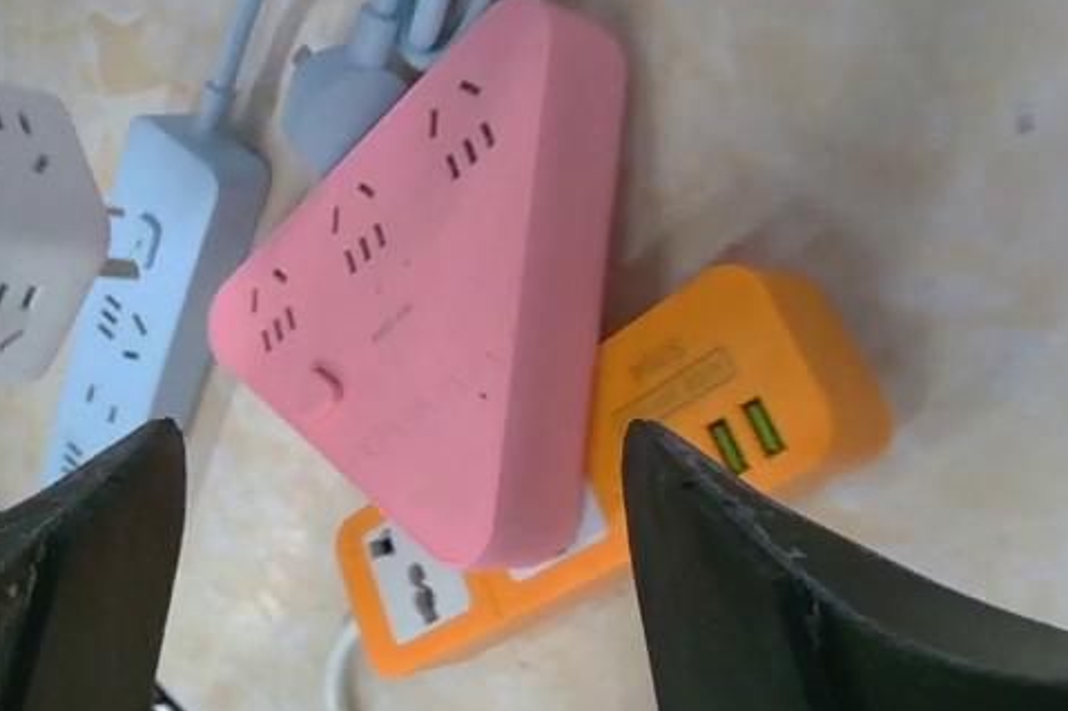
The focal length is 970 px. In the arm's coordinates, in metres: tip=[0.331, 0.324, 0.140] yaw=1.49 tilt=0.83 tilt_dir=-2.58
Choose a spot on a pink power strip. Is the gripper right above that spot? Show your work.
Pink power strip: pixel (402, 317)
Going straight down, the gripper lands at: (634, 312)
Offset right in the image ≈ -0.053 m
Offset up in the image ≈ -0.005 m
Image right, in the arm's axes = (cos(yaw), sin(yaw)) = (cos(1.49), sin(1.49)) = (0.081, 0.997)
Image up, in the arm's axes = (-sin(yaw), cos(yaw)) = (-0.997, 0.081)
Move = offset right × image right + offset up × image up = -0.053 × (0.081, 0.997) + (-0.005) × (-0.997, 0.081) = (0.001, -0.053) m
New position = tip + move = (0.331, 0.324) + (0.001, -0.053) = (0.332, 0.271) m
Length of the move = √(0.001² + (-0.053)²) = 0.053 m
Lined up (within 0.02 m)? 0.053 ≥ 0.02, so no
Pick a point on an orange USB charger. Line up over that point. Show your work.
Orange USB charger: pixel (736, 366)
Going straight down, the gripper lands at: (634, 312)
Offset right in the image ≈ 0.027 m
Offset up in the image ≈ -0.008 m
Image right, in the arm's axes = (cos(yaw), sin(yaw)) = (cos(1.49), sin(1.49)) = (0.081, 0.997)
Image up, in the arm's axes = (-sin(yaw), cos(yaw)) = (-0.997, 0.081)
Move = offset right × image right + offset up × image up = 0.027 × (0.081, 0.997) + (-0.008) × (-0.997, 0.081) = (0.010, 0.026) m
New position = tip + move = (0.331, 0.324) + (0.010, 0.026) = (0.341, 0.350) m
Length of the move = √(0.010² + 0.026²) = 0.028 m
Lined up already (within 0.02 m)? 0.028 ≥ 0.02, so no
